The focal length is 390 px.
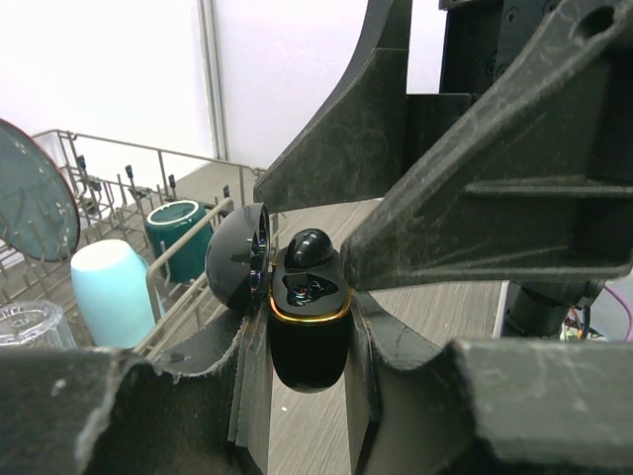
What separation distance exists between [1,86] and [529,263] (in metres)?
0.74

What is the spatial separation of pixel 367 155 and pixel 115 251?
1.081 feet

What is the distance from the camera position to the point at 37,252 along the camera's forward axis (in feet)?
1.82

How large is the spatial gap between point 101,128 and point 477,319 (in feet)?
2.39

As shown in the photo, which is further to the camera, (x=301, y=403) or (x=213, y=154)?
(x=213, y=154)

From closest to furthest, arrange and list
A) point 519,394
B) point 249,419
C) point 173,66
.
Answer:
point 519,394
point 249,419
point 173,66

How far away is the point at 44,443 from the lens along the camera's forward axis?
2.9 cm

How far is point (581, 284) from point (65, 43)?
2.702 ft

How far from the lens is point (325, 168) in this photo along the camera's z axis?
17.3 cm

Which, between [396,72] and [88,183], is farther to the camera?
[88,183]

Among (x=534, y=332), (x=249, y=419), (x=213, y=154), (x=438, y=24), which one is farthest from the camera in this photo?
(x=213, y=154)

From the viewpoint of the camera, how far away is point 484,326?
20.93 inches

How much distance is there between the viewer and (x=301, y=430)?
398 mm

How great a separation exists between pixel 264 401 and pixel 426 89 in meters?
0.71

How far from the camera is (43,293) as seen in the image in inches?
21.09

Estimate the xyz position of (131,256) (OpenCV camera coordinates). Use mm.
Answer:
(-198, 18, 409)

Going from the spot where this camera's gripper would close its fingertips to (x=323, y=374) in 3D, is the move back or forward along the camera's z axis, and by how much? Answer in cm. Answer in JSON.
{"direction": "back", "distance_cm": 3.6}

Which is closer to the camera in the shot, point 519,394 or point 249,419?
point 519,394

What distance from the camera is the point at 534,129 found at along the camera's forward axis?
9.2cm

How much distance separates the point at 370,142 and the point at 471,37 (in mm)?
60

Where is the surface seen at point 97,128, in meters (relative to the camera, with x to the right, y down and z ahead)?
(-0.409, -0.207, 0.714)

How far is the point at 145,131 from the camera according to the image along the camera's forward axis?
2.659 ft

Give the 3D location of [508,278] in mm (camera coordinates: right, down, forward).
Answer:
(51, 10, 102)

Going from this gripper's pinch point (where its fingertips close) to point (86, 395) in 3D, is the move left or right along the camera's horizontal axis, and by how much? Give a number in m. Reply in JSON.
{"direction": "left", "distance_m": 0.016}

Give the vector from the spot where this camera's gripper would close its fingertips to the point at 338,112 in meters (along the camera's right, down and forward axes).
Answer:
(0.012, -0.073, 0.018)

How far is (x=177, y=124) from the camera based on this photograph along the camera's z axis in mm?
880

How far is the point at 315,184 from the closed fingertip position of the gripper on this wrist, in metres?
0.05
